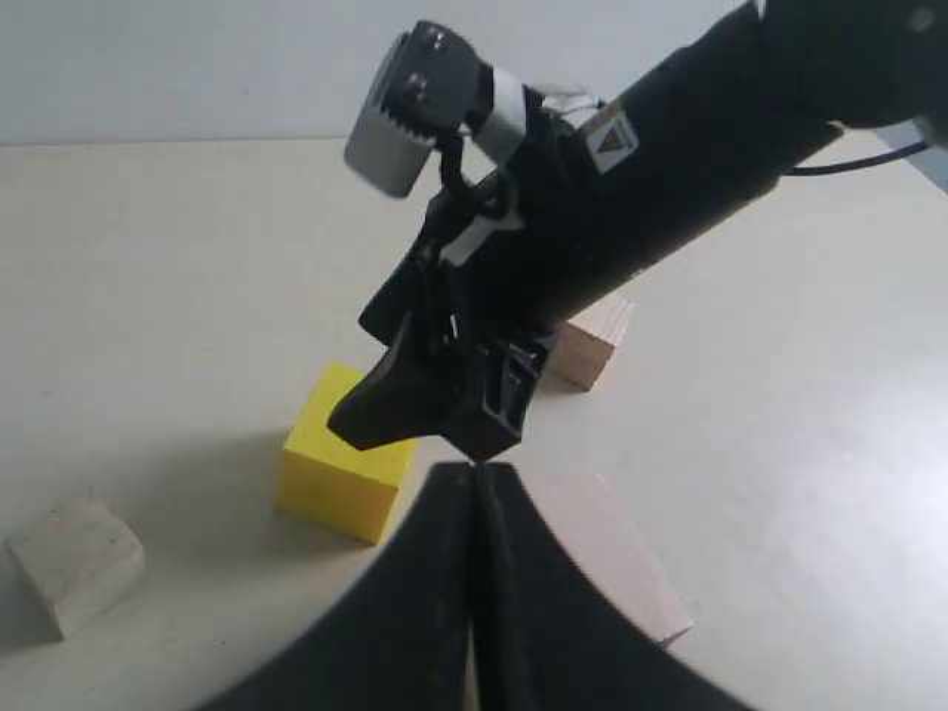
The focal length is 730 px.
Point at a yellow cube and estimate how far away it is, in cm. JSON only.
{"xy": [342, 459], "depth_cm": 35.4}
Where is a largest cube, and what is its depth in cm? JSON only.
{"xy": [622, 554], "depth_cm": 33.3}
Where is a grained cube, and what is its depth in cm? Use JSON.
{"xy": [593, 339], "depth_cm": 48.0}
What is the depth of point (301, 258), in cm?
53.5
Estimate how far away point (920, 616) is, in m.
0.452
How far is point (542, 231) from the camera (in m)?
0.268
